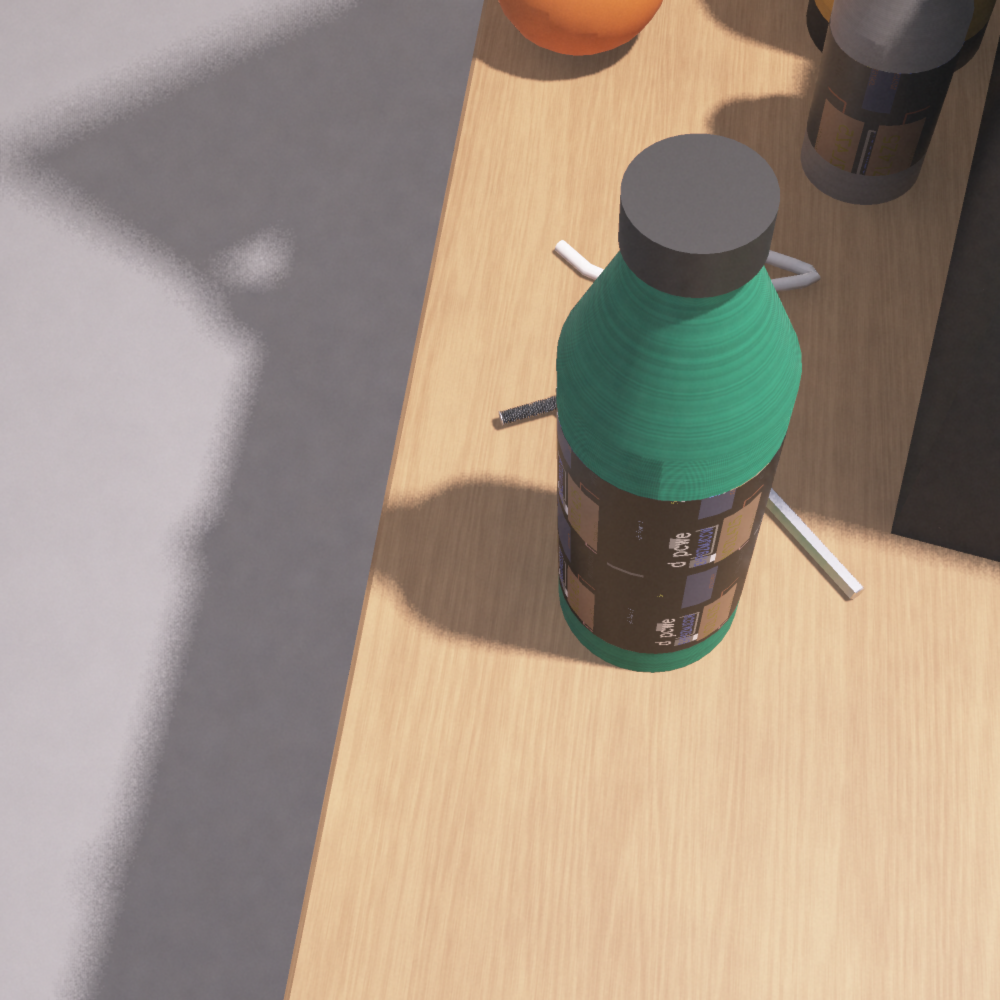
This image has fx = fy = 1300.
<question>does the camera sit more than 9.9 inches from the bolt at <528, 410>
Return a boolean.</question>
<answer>True</answer>
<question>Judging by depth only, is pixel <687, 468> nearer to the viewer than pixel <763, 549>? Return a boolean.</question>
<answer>True</answer>
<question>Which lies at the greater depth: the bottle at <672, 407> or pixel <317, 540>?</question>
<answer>It would be pixel <317, 540>.</answer>
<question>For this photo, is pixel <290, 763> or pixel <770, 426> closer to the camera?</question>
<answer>The nearer one is pixel <770, 426>.</answer>
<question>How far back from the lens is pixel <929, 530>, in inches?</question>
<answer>About 15.6 inches.</answer>
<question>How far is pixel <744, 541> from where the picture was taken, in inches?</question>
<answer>Approximately 13.0 inches.</answer>
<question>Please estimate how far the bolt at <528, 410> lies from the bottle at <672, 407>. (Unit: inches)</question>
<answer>They're about 6.2 inches apart.</answer>
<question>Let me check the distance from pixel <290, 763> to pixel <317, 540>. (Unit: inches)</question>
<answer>I get 8.9 inches.</answer>
